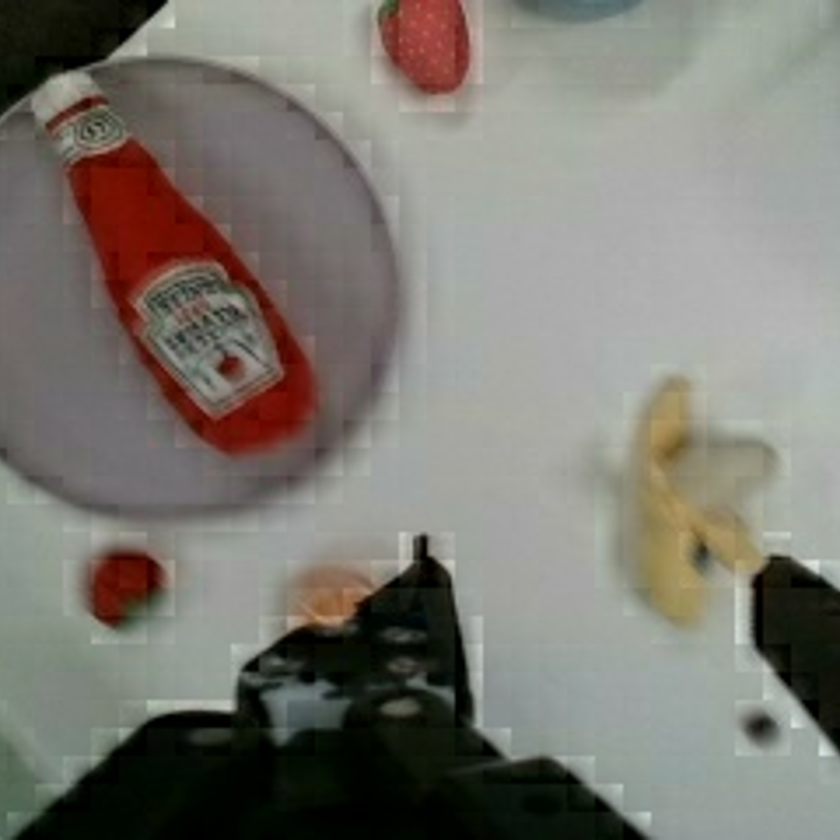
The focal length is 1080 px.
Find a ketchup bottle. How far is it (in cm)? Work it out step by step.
Location: (222, 358)
Edge pixels: (46, 82), (277, 441)
Apparent size = √((277 − 46)² + (441 − 82)²) = 427 px
Real size ≈ 22.6 cm
Depth = focal length × real size / apparent size = 1080 × 22.6 / 427 = 57.2 cm
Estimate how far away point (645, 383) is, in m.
0.612
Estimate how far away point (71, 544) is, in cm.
59.1
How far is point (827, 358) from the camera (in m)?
0.618
